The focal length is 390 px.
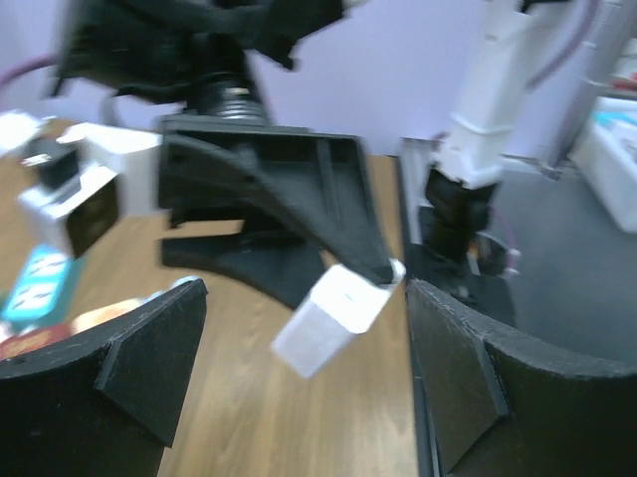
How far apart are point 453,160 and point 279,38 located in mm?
296

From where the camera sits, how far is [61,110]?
80.1 centimetres

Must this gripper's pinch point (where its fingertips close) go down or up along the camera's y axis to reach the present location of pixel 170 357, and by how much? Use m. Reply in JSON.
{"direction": "down", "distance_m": 0.018}

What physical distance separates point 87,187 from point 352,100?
64.5cm

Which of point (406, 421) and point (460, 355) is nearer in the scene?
point (460, 355)

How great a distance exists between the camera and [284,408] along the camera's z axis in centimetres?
39.6

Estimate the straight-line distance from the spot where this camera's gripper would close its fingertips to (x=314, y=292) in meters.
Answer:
0.02

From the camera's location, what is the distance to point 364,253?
0.18m

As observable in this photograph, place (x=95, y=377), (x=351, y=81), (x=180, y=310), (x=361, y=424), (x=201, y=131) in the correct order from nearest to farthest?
1. (x=95, y=377)
2. (x=180, y=310)
3. (x=201, y=131)
4. (x=361, y=424)
5. (x=351, y=81)

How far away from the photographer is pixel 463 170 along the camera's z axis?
453 millimetres

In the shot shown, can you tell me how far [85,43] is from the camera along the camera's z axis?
199mm

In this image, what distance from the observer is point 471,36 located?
2.192ft

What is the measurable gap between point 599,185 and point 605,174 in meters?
0.03

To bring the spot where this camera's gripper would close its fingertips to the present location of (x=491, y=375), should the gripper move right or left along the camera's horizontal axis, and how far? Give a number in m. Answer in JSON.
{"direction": "right", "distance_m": 0.041}

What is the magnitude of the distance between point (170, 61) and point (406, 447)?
0.38 m

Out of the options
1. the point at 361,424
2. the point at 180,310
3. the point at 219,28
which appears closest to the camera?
the point at 180,310

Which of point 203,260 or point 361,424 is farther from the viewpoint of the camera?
point 361,424

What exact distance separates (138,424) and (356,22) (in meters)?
0.71

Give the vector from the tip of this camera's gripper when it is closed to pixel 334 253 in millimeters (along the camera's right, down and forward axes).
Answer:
(12, -12, 33)

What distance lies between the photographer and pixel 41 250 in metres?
0.48

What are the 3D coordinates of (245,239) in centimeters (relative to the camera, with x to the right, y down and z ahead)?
(-4.8, -0.3, 24.5)

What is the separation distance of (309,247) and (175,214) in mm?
85

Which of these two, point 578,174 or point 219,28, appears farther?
point 578,174

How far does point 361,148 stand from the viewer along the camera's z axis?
20.5 centimetres

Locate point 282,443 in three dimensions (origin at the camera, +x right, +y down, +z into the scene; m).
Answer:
(-0.038, 0.192, 0.372)

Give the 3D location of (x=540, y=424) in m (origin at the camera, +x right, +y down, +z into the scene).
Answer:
(0.035, 0.029, 0.062)

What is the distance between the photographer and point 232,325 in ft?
1.52
